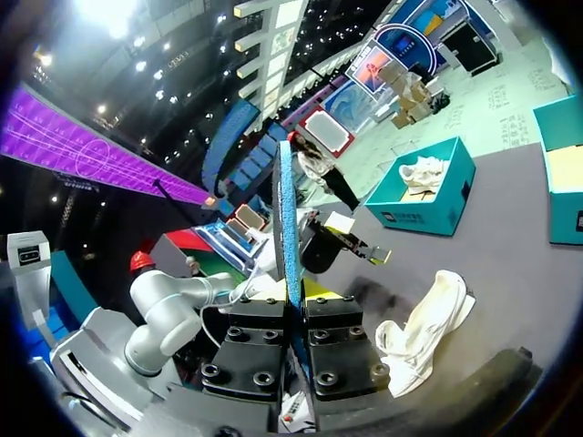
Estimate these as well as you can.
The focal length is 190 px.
### Where along the depth axis is pixel (329, 270), counting from the camera (m)? Number only.
0.89

### Estimate how far pixel (205, 177) lies from pixel (333, 79) in the physical scene. Report lengths in m. Number only.
7.53

### camera to pixel (333, 79) distance pls
Report lengths in m. Number only.
7.65

### distance camera pixel (186, 156)
Report lengths in m. Number only.
7.31

### Tell me which of pixel (205, 177) and pixel (207, 325) is more distant from the lens.
pixel (205, 177)

